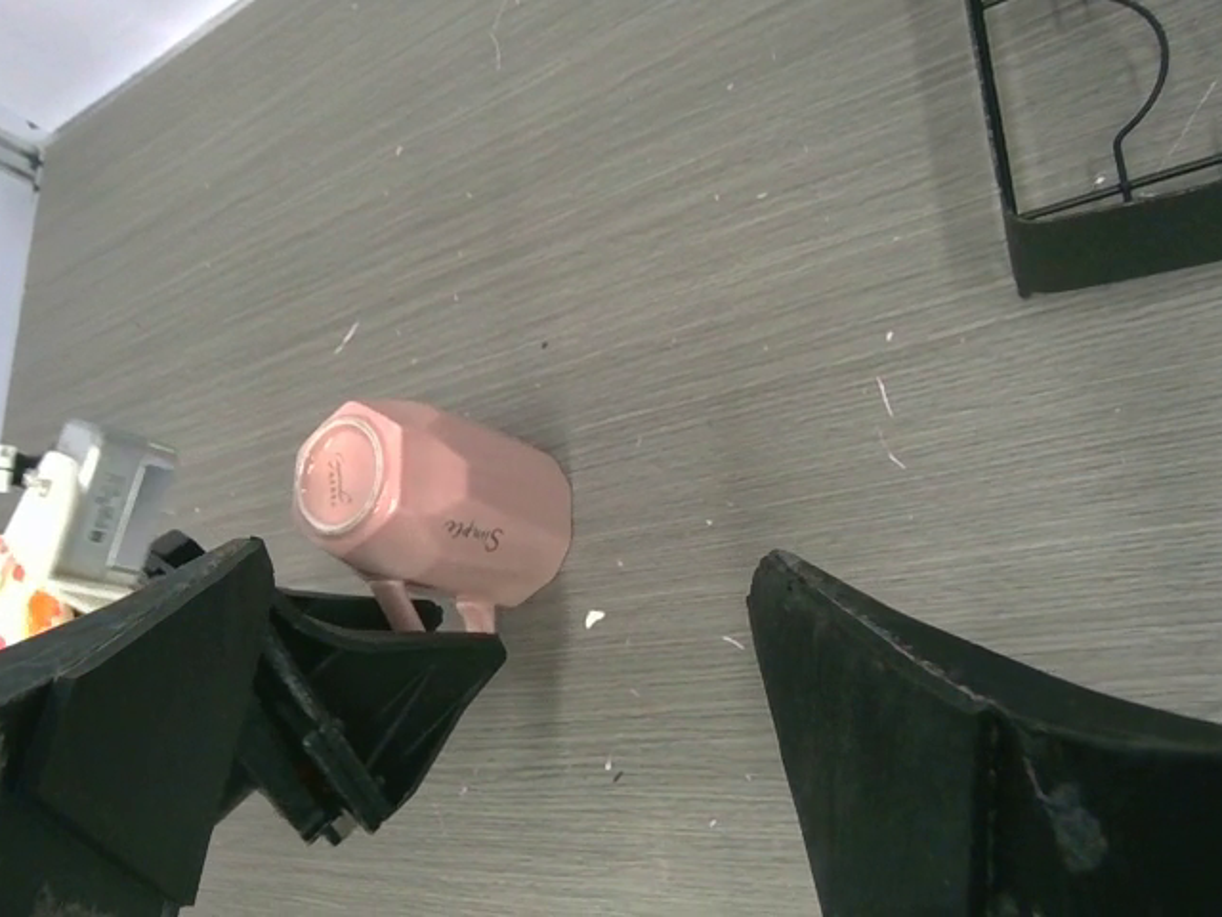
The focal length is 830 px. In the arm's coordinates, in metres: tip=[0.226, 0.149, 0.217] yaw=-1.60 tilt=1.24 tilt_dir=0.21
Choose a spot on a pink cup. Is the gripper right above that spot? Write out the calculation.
Pink cup: pixel (434, 501)
Spot straight below the gripper: (818, 645)
Offset right in the image ≈ -0.113 m
Offset up in the image ≈ 0.053 m
Image right, in the arm's axes = (cos(yaw), sin(yaw)) = (cos(-1.60), sin(-1.60)) = (-0.029, -1.000)
Image up, in the arm's axes = (-sin(yaw), cos(yaw)) = (1.000, -0.029)
Move = offset right × image right + offset up × image up = -0.113 × (-0.029, -1.000) + 0.053 × (1.000, -0.029) = (0.056, 0.111) m
Target = tip + move = (0.226, 0.149) + (0.056, 0.111) = (0.282, 0.260) m
Length of the move = √(0.056² + 0.111²) = 0.124 m
Lined up (within 0.02 m)? 0.124 ≥ 0.02, so no
